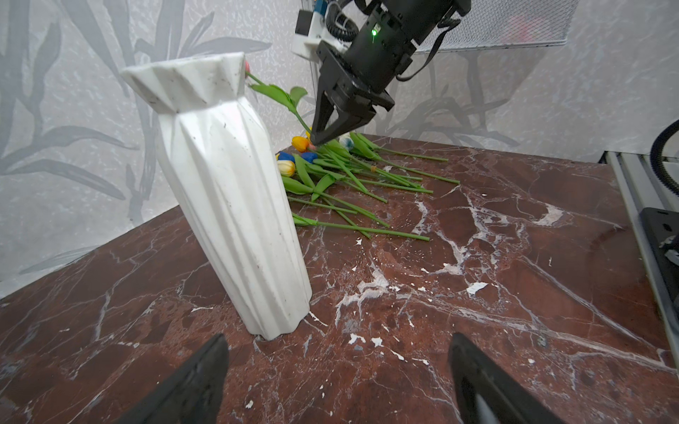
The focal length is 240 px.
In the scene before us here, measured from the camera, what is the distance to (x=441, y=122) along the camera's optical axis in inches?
25.63

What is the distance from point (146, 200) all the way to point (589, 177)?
860 millimetres

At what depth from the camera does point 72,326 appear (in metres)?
0.30

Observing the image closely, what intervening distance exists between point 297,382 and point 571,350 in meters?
0.25

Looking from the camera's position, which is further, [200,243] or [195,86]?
[200,243]

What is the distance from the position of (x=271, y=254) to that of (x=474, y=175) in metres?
0.44

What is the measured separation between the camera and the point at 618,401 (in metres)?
0.19

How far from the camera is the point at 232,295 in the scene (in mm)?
222

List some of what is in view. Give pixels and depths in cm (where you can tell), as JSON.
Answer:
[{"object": "white ribbed vase", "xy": [220, 184], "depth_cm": 15.9}, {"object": "flowers", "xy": [341, 172]}]

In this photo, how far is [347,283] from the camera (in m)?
0.30

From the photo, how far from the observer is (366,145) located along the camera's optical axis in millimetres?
635

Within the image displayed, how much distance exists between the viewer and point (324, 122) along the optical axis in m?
0.32

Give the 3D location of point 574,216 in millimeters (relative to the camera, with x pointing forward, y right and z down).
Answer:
(353, 351, 8)

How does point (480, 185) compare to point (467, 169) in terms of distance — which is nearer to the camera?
point (480, 185)

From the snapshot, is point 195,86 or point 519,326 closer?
point 195,86

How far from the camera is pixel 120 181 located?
0.46 meters

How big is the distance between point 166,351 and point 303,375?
158mm

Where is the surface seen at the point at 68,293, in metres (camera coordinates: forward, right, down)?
(0.342, -0.390, 0.111)
